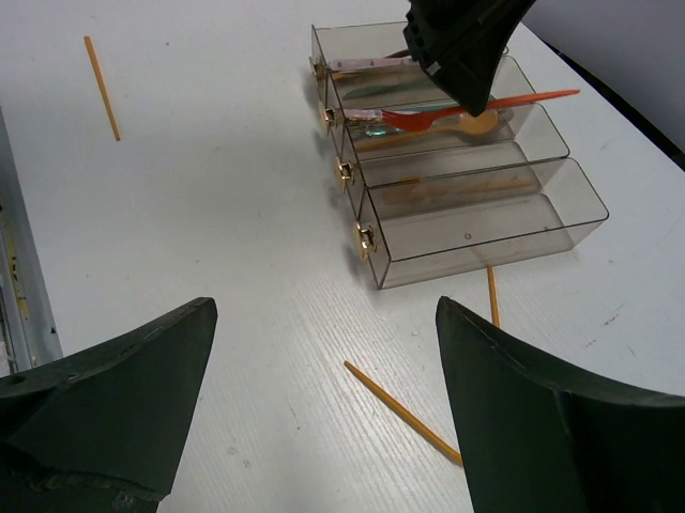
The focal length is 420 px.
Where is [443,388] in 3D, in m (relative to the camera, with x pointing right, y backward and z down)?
(0.088, -0.367, 0.111)

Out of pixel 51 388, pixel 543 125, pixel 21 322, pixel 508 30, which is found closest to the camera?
pixel 51 388

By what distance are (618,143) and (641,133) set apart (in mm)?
41

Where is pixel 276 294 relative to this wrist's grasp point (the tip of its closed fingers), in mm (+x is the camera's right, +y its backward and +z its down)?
(-56, -249, 14)

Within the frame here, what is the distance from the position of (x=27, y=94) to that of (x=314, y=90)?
342 mm

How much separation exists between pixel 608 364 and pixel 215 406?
0.36 metres

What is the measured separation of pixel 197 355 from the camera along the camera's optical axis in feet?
0.44

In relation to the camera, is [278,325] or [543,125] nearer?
[278,325]

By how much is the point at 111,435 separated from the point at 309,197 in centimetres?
38.3

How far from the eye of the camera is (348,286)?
0.41 metres

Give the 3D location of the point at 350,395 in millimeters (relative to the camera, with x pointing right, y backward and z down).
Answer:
(7, -359, 115)

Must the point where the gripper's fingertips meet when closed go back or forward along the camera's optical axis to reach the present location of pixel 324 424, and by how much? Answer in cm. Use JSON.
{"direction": "forward", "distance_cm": 19.8}

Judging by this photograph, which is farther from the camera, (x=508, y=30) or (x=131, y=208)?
(x=131, y=208)

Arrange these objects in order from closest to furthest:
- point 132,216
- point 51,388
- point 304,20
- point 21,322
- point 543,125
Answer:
point 51,388 < point 21,322 < point 132,216 < point 543,125 < point 304,20

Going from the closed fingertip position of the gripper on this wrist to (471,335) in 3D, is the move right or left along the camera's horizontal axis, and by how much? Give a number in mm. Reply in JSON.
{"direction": "right", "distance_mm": 41}

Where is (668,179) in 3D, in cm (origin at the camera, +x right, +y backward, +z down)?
(39.2, -49.9, -10.1)

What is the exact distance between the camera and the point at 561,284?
42.3 centimetres

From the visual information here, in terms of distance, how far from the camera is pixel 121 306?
0.38 metres

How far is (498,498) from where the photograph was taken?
9.4 cm

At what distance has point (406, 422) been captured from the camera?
0.35 m

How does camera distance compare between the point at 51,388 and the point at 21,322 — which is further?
the point at 21,322

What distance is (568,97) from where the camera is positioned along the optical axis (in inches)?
21.81

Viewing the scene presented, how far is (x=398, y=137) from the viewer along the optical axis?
0.49 meters

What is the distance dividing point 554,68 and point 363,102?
28.8cm

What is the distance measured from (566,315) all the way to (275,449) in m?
0.30

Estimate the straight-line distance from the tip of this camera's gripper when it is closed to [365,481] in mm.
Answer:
240

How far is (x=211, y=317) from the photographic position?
0.490ft
